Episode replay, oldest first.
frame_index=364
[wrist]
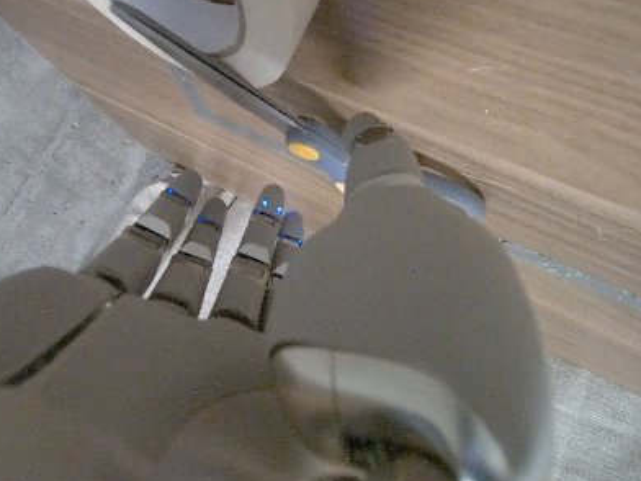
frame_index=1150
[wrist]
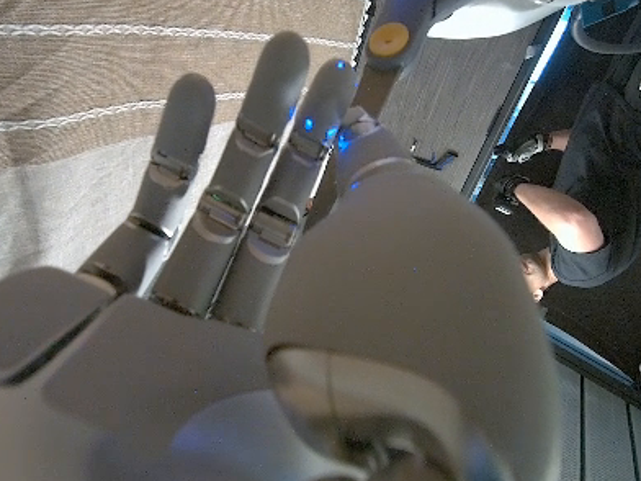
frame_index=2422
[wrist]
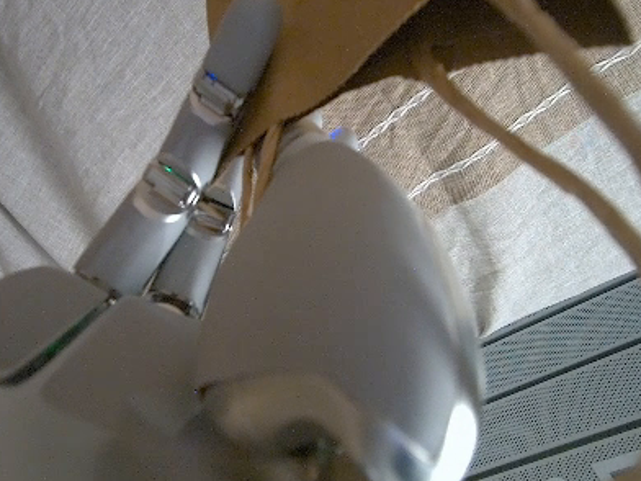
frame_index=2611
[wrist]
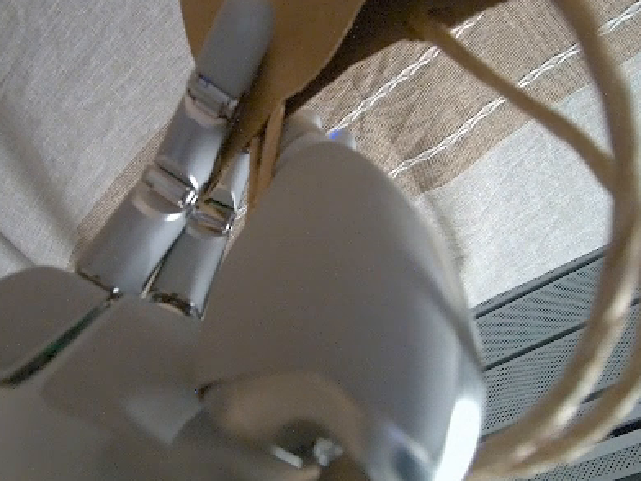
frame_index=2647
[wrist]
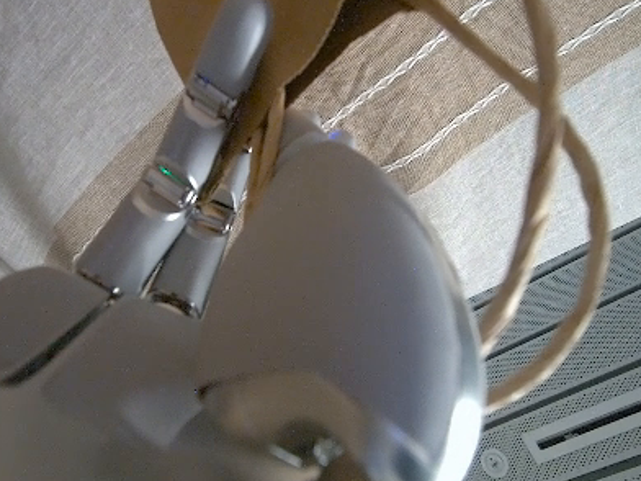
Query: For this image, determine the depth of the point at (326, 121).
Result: The point at (326, 121) is at a depth of 51.2 cm.
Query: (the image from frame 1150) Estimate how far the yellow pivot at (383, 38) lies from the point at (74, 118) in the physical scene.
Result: Measured point to point, the point at (74, 118) and the yellow pivot at (383, 38) are 51.0 cm apart.
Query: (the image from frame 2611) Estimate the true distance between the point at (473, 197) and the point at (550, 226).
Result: In the real scene, the point at (473, 197) and the point at (550, 226) are separated by 15.4 cm, point to point.
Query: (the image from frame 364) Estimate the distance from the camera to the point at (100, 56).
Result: The photo places the point at (100, 56) at a depth of 27.3 cm.
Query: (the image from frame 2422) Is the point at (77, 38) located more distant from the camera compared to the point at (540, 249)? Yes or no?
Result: No
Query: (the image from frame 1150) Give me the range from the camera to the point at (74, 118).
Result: The point at (74, 118) has a depth from the camera of 49.7 cm.
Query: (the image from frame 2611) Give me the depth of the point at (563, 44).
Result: The photo places the point at (563, 44) at a depth of 47.8 cm.
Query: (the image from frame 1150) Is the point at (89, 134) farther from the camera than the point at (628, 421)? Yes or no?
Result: No
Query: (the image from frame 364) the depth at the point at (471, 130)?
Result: The distance from the camera to the point at (471, 130) is 15.6 cm.
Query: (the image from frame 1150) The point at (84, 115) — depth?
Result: Seen from the camera, the point at (84, 115) lies at a depth of 50.7 cm.
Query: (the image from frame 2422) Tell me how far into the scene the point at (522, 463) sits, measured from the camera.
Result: The point at (522, 463) is at a depth of 115.1 cm.
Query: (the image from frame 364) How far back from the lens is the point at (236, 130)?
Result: Relative to the camera, the point at (236, 130) sits at a depth of 28.2 cm.
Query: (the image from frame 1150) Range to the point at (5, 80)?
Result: The estimated depth of the point at (5, 80) from the camera is 41.3 cm.
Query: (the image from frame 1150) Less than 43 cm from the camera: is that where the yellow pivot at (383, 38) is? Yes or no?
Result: Yes
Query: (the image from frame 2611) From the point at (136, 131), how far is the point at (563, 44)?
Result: The point at (136, 131) and the point at (563, 44) sit about 55.5 cm from each other.
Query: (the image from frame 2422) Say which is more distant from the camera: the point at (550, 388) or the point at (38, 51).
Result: Of the point at (550, 388) and the point at (38, 51), the one with the larger depth is the point at (550, 388).
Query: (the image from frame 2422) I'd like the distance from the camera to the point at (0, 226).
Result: The depth at the point at (0, 226) is 52.0 cm.
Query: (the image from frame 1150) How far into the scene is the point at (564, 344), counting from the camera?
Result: The photo places the point at (564, 344) at a depth of 203.6 cm.
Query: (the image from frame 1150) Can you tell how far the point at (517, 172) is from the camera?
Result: The camera is separated from the point at (517, 172) by 185.9 cm.
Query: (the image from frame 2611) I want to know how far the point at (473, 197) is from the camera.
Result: The point at (473, 197) lies at roughly 57.7 cm from the camera.
